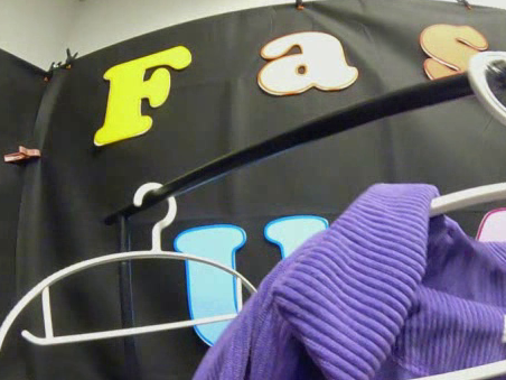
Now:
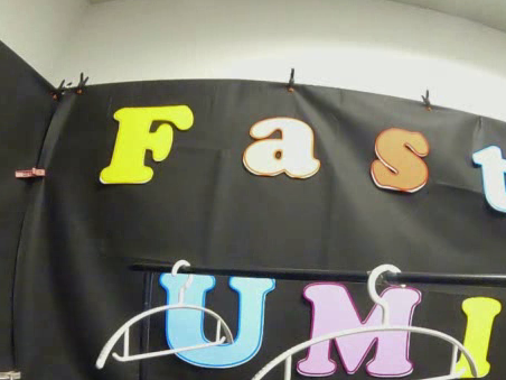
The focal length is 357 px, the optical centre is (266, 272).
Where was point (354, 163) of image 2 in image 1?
[400, 64]
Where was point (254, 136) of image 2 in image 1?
[267, 56]
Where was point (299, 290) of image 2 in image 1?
hidden
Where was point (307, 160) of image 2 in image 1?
[340, 70]
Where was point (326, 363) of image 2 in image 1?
hidden
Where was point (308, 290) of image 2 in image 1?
hidden
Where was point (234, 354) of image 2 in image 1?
hidden
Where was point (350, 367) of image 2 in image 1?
hidden
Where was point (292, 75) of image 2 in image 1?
out of view
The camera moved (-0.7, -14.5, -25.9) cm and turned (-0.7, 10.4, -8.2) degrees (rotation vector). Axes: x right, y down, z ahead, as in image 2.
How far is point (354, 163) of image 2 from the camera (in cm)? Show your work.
Match in image 1: (400, 64)
Lens distortion: too large to triangulate
Depth ≈ 96.4 cm
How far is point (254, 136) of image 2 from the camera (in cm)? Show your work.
Match in image 1: (267, 56)
Lens distortion: too large to triangulate
Depth ≈ 97.1 cm
